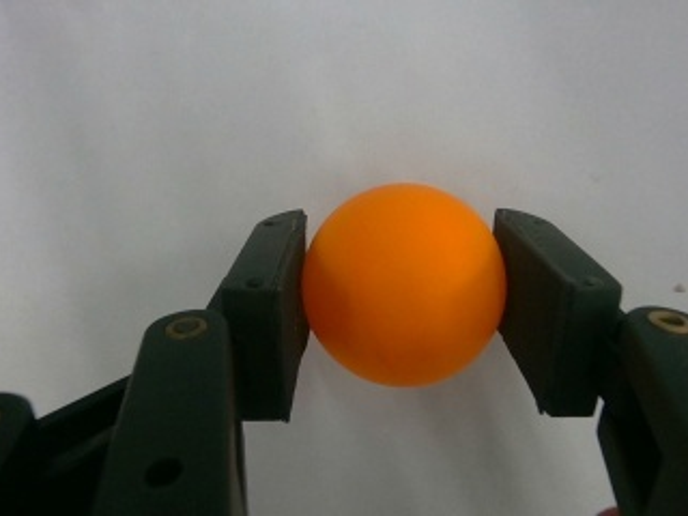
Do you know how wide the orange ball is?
38mm
